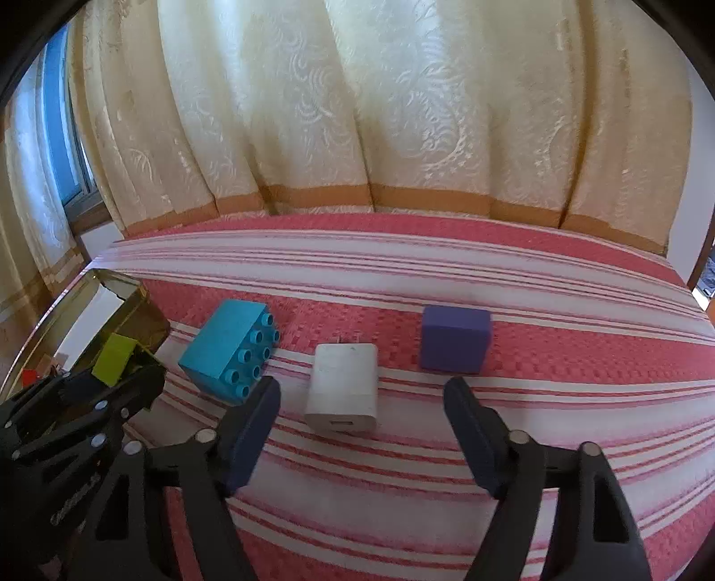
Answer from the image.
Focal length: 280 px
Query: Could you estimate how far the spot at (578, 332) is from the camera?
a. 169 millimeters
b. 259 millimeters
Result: a
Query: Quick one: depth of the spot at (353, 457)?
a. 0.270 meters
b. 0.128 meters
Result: b
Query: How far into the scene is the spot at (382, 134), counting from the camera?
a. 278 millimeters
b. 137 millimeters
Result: a
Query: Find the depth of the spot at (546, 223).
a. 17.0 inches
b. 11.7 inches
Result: b
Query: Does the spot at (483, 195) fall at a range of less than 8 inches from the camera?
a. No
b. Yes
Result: a
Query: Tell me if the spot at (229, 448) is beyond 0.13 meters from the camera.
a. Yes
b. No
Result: b
